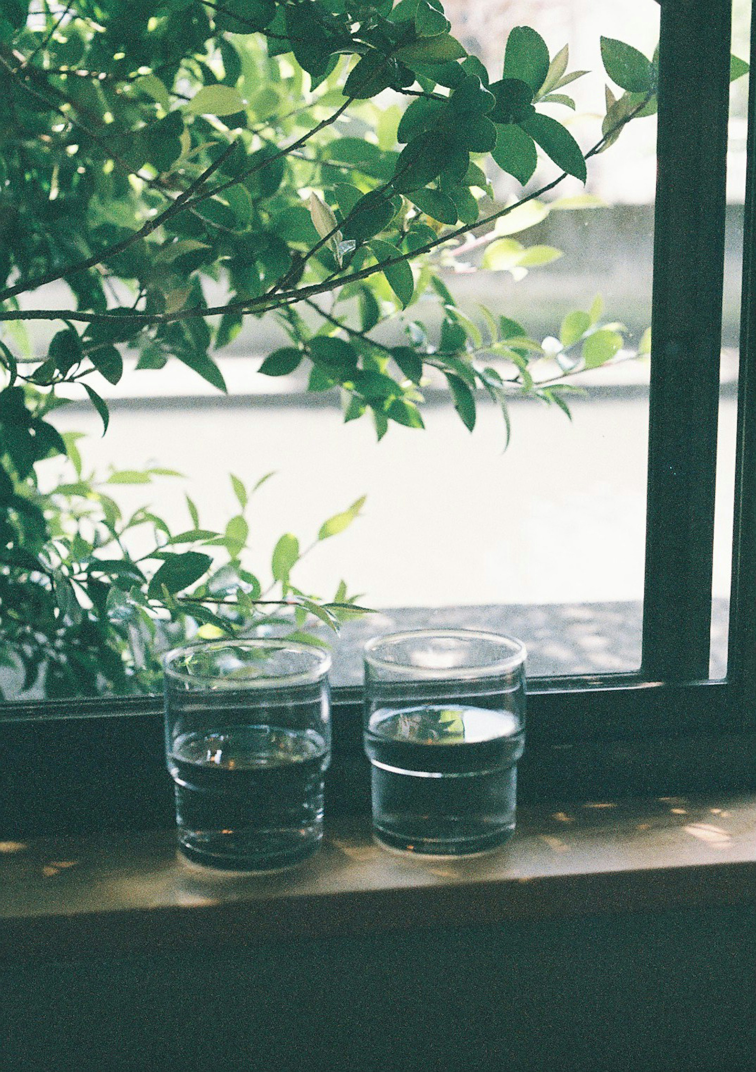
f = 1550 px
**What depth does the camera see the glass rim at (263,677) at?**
0.700 m

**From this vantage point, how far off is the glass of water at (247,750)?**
0.709 m

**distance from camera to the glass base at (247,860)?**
0.691 m

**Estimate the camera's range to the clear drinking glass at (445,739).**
0.710 m

